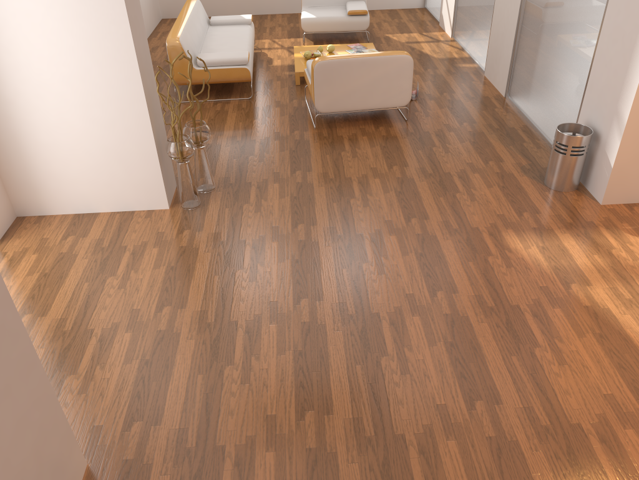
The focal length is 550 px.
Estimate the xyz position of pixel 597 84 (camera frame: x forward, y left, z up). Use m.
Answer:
(3.97, -1.99, 1.11)

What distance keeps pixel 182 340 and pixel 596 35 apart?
11.6 ft

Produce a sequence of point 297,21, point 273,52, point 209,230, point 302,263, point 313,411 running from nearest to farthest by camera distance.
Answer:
point 313,411
point 302,263
point 209,230
point 273,52
point 297,21

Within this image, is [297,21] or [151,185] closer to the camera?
[151,185]

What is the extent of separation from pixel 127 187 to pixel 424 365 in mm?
2477

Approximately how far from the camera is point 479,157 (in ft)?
15.3

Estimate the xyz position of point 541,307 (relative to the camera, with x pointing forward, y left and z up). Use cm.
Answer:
(313, -126, -38)

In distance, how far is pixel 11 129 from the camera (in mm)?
3710

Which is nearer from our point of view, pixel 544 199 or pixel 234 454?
pixel 234 454

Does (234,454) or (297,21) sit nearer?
(234,454)

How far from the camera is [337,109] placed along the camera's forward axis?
511 centimetres

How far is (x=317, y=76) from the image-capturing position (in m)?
4.90

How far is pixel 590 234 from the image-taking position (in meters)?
3.71

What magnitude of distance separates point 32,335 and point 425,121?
3.82m

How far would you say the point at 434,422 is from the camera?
253 cm

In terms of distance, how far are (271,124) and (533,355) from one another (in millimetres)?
3414

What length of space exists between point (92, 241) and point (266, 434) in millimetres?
2046

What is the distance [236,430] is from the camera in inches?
99.3

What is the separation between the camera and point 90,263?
3.60m

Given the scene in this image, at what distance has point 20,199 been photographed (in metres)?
4.01

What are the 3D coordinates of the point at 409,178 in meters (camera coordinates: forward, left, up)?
(4.40, -0.71, 0.49)

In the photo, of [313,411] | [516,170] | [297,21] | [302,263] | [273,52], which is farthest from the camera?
[297,21]

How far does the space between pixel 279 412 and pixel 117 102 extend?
2305mm
